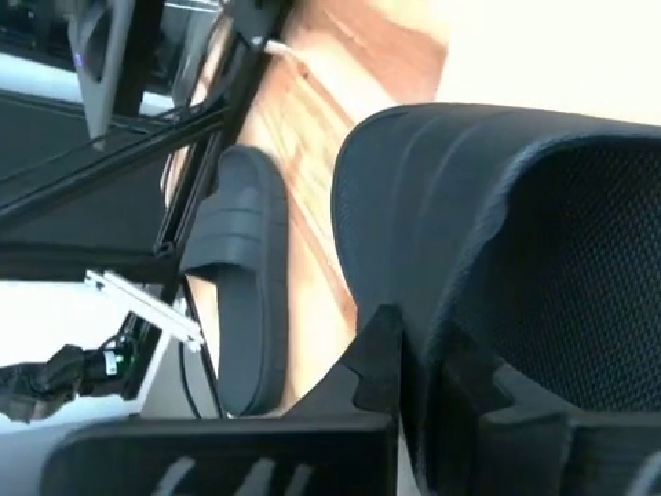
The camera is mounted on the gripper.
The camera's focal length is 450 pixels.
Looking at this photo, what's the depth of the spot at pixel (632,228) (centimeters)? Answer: Approximately 9.9cm.
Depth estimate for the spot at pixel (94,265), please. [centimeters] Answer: Approximately 52.8cm.
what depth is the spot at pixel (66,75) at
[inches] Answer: Approximately 119.8in.
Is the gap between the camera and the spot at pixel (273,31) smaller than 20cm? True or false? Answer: False.
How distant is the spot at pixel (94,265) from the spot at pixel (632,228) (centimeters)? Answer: Approximately 54.6cm.
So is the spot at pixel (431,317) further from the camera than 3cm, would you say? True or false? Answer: True.
